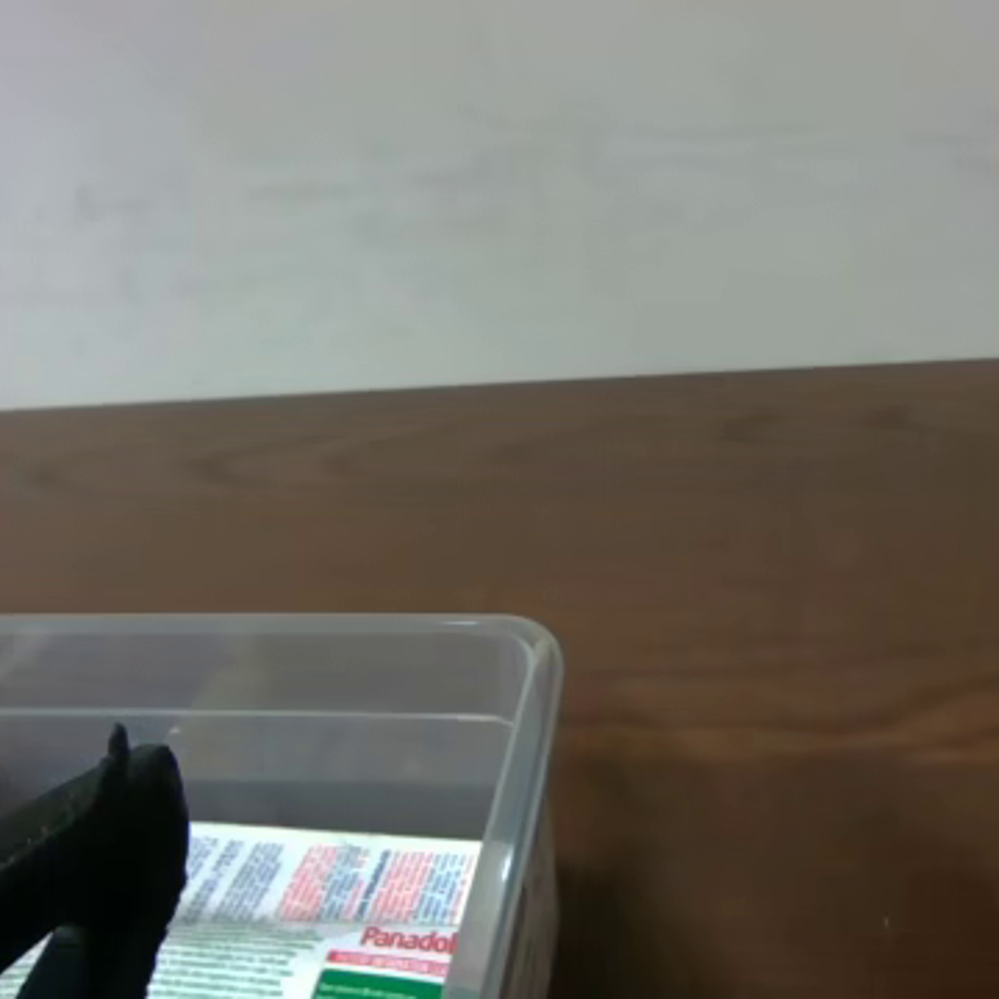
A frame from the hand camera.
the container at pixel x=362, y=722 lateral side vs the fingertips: Left
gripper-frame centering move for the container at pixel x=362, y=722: Left 79 mm, then down 101 mm
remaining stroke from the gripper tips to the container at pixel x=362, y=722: 142 mm
